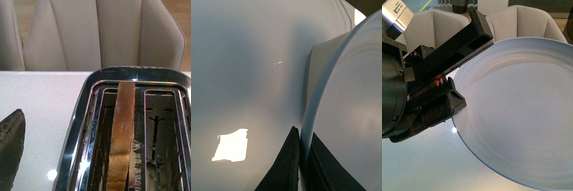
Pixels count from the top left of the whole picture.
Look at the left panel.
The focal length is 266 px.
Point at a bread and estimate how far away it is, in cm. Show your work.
Pixel: (120, 137)
Edges: (111, 137), (132, 140)
Span in the image = √((132 − 111)² + (140 − 137)²) = 21 px
Physical span ≈ 1.9 cm
Distance = focal length × physical span ÷ span in the image = 266 × 1.9 ÷ 21 = 24.1 cm
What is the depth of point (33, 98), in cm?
62.9
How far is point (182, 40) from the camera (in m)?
0.829
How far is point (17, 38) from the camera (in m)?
0.766
